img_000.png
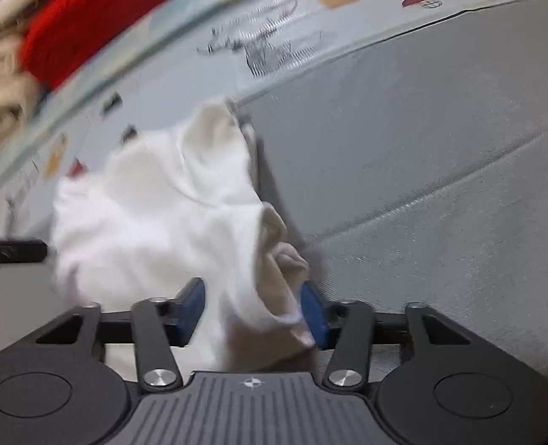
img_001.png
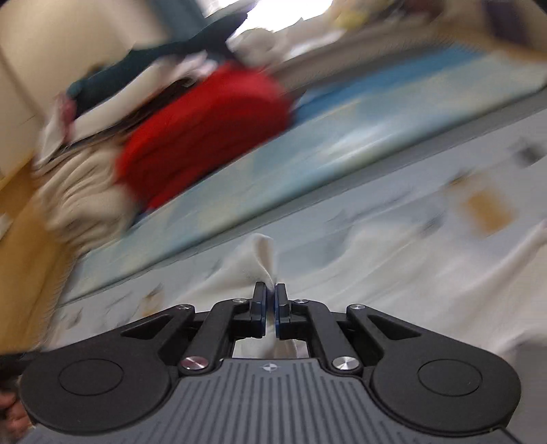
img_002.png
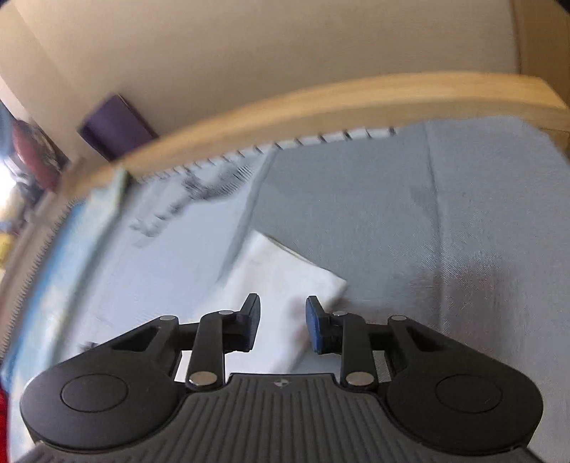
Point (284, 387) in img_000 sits six centimetres from the camera.
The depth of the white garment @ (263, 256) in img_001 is seventeen centimetres.
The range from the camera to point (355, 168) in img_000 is twenty-six centimetres.
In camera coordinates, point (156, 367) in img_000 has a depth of six centimetres.
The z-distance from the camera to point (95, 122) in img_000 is fifty-three centimetres.
